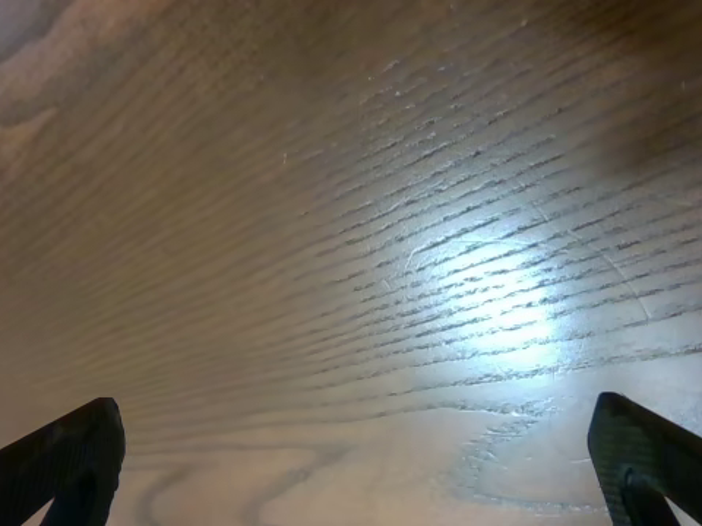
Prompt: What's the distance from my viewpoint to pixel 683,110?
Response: approximately 0.113 m

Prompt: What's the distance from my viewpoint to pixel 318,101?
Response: approximately 0.142 m

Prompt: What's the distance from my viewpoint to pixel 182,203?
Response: approximately 0.177 m

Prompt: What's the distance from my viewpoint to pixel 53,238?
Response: approximately 0.212 m

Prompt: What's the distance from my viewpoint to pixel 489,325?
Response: approximately 0.158 m

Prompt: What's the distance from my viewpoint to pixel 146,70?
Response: approximately 0.155 m

